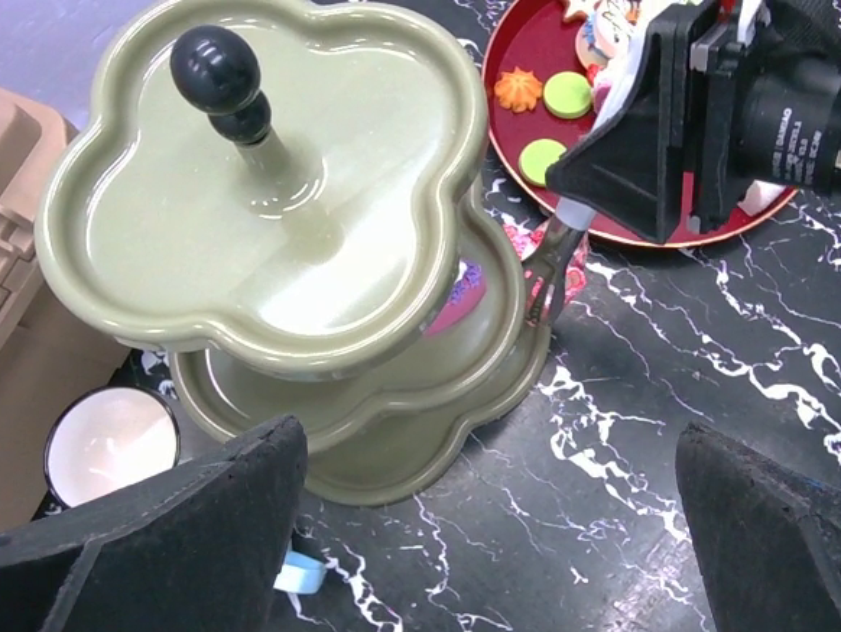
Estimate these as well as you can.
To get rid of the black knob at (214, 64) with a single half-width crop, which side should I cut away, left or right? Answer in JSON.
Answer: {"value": "left"}
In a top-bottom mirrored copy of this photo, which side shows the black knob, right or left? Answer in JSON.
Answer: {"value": "left"}
